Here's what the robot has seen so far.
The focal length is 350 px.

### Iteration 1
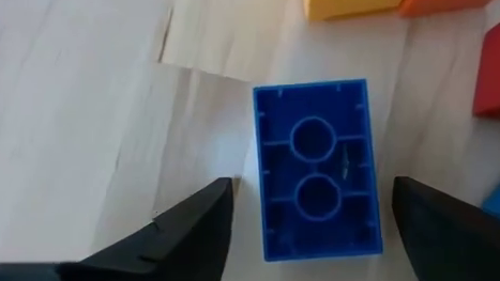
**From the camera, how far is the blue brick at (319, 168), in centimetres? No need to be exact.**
10

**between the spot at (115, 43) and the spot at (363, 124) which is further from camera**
spot at (115, 43)

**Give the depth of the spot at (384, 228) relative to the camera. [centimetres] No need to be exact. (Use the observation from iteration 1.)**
11


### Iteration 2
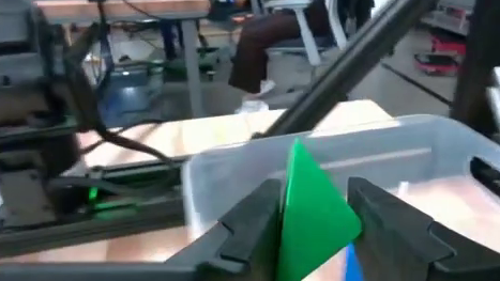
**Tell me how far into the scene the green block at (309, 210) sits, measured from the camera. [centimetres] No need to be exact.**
9


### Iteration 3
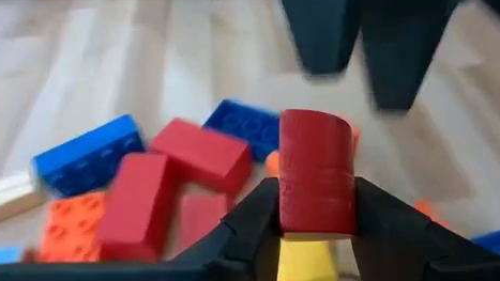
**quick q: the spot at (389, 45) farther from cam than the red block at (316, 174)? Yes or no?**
yes


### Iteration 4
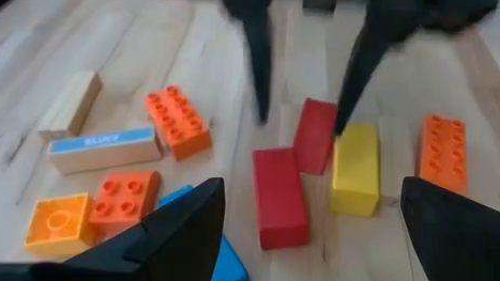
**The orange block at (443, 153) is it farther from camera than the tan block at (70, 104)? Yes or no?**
no

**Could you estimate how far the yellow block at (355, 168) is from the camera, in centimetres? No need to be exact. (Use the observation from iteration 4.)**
23

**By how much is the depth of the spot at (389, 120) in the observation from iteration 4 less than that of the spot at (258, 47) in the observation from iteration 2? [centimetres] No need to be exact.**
157

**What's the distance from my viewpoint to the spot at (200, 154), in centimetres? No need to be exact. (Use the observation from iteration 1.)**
12

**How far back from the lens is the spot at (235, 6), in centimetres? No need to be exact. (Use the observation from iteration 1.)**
12

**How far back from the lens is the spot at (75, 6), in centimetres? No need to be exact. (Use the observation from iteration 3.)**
43

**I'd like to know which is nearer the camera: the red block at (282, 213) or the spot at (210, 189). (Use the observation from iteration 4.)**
spot at (210, 189)

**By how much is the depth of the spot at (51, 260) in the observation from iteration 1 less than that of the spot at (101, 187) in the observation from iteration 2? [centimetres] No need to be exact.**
16

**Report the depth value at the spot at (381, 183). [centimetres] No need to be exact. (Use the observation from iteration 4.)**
23

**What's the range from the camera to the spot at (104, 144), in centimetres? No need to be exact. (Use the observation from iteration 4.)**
26

